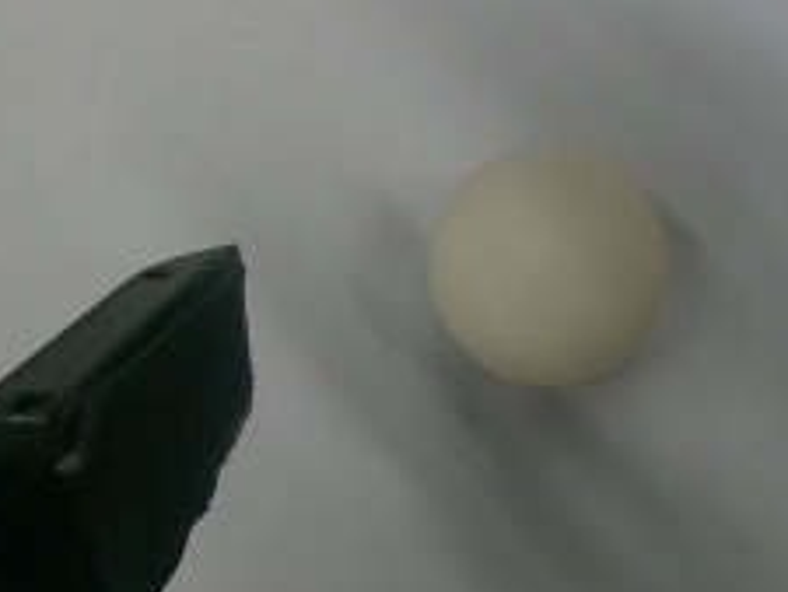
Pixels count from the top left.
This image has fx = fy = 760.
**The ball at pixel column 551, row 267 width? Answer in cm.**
4.0 cm

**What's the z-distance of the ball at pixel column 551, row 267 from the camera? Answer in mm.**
117 mm

